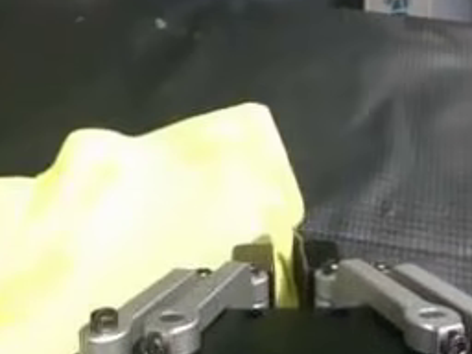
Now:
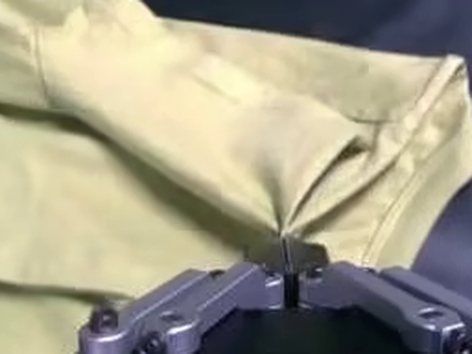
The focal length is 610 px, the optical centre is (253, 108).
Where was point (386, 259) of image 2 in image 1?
out of view
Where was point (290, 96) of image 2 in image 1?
out of view
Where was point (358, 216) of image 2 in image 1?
out of view
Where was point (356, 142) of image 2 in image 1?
out of view
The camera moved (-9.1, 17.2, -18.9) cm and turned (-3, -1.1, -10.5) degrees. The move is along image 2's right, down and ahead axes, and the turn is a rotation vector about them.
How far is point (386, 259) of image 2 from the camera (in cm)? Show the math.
Match in image 1: out of view, so can't triangulate
Estimated depth ≈ 25.8 cm
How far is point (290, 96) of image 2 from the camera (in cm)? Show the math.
Match in image 1: out of view, so can't triangulate
Estimated depth ≈ 29.3 cm
